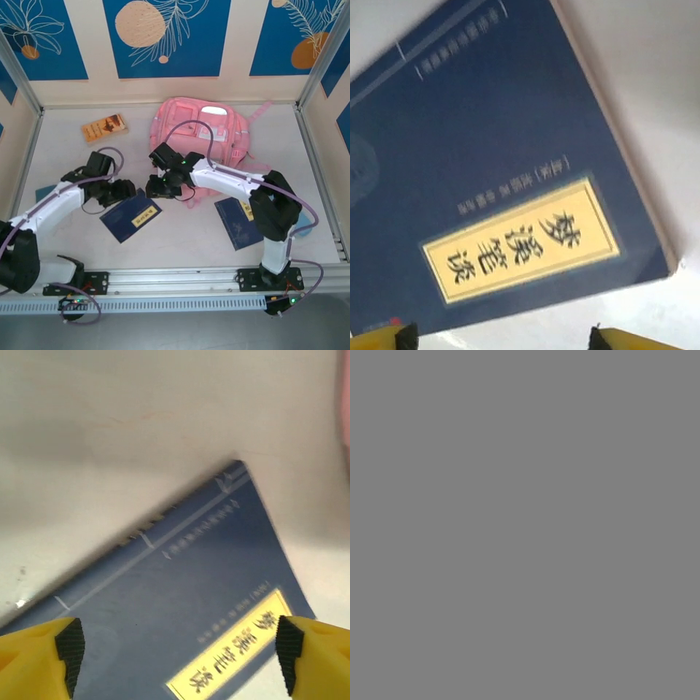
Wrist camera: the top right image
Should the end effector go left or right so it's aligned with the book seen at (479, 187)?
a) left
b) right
a)
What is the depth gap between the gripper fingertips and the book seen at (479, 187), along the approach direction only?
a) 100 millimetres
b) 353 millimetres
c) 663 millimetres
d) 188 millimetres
a)
